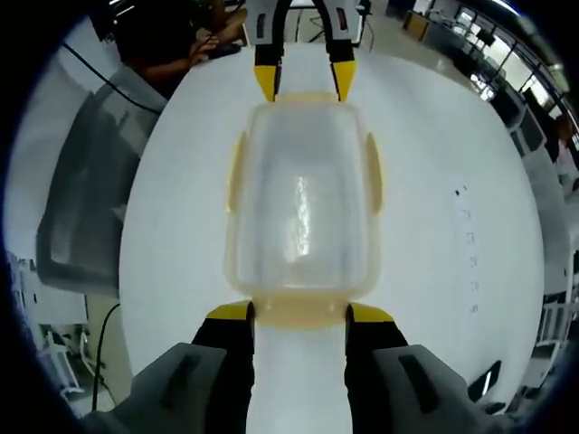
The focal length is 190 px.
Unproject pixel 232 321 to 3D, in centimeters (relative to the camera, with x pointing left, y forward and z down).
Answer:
(3.1, 7.9, 4.9)

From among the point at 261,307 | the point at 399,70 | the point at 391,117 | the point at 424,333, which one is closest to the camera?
the point at 261,307

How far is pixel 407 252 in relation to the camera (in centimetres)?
22.4

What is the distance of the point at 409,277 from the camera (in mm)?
215

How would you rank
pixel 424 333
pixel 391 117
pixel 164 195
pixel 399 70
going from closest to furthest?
pixel 424 333 → pixel 164 195 → pixel 391 117 → pixel 399 70

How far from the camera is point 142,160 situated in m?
0.264

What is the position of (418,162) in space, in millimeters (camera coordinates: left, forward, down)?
(-201, 264, -97)

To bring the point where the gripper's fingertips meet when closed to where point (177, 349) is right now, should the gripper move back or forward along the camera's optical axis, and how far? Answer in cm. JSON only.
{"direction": "back", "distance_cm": 8.0}

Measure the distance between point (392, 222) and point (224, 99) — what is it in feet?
1.200

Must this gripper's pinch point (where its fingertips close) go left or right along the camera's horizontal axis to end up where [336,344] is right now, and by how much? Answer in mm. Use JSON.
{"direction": "right", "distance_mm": 36}

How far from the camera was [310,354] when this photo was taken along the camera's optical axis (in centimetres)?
19.0

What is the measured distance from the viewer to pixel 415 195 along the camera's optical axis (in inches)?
9.72

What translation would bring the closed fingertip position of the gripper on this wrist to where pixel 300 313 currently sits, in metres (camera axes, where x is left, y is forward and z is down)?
(0.009, -0.009, 0.007)

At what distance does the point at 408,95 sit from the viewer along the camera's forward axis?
0.320m

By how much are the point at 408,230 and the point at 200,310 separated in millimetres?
295

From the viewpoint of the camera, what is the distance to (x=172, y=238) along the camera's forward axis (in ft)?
0.742

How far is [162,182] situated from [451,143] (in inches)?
21.95

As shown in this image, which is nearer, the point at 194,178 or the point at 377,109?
the point at 194,178

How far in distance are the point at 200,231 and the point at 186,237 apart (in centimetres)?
2.3

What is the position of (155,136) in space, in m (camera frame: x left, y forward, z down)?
(0.287, 0.279, -0.168)

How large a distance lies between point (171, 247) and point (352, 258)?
23.9cm

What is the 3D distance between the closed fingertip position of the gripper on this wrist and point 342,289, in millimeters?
90

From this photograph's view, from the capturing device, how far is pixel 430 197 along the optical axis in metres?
0.247

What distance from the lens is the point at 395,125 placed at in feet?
0.936

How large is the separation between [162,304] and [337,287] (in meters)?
0.238

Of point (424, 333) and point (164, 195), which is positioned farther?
point (164, 195)

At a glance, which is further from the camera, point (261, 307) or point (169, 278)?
point (169, 278)
